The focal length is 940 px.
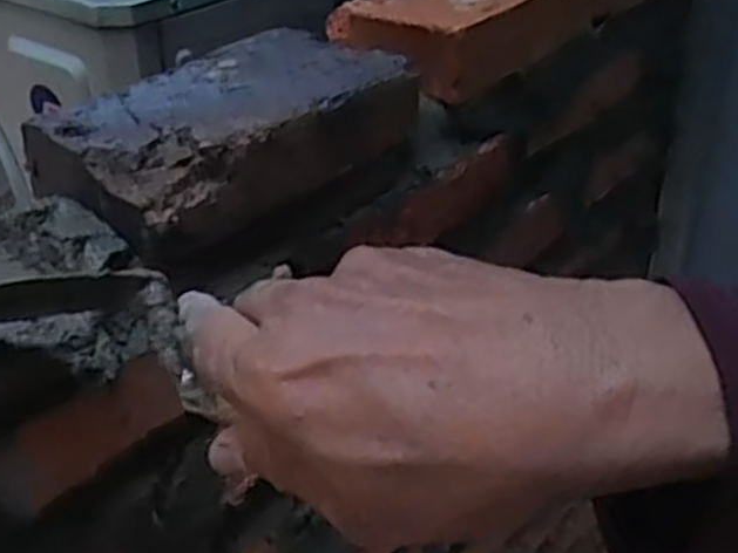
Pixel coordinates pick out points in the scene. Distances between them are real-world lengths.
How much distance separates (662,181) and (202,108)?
56.3 centimetres

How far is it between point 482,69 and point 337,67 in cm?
10.6

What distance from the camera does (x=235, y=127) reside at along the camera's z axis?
41.3cm

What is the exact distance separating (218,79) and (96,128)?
0.073 m

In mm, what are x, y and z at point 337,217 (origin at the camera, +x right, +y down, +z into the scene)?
(-17, -31, 490)

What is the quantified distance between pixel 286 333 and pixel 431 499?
0.057 meters

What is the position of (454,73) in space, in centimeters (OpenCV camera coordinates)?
(4.9, -11.6, 53.5)

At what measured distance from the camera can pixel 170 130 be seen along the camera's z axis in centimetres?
41.2

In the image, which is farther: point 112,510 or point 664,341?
point 112,510

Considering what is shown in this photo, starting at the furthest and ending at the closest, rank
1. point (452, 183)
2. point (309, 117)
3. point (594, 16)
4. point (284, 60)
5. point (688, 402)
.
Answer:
point (594, 16) → point (452, 183) → point (284, 60) → point (309, 117) → point (688, 402)

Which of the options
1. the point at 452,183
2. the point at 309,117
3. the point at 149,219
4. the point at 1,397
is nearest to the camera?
the point at 1,397

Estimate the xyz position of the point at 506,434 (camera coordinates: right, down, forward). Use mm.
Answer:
(33, 38, 225)

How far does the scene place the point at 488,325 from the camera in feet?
0.771

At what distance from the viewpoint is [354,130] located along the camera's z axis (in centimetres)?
47.6

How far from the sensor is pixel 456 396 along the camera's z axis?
230mm

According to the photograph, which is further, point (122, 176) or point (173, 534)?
point (173, 534)

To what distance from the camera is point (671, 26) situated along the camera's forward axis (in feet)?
2.552

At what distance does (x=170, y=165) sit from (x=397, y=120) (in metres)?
0.150

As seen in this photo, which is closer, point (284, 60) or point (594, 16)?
point (284, 60)

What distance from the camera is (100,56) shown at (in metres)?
0.741

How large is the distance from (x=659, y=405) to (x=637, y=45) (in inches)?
23.07

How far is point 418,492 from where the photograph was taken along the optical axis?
0.769ft

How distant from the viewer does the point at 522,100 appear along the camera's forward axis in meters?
0.610
